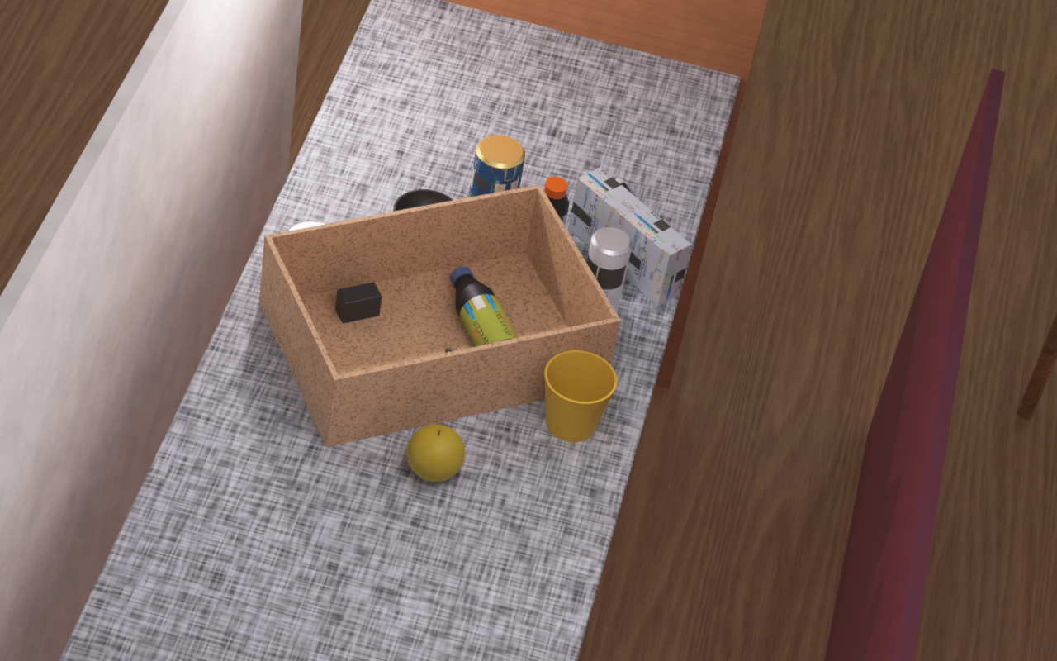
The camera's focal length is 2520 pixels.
Operator: what is distance of the bottle at pixel column 480, row 310 to the camera
Robot: ~10.6 feet
Operator: Check whether the width of the bottle at pixel column 480, row 310 is under 0.37 feet. Yes or no?
Robot: yes
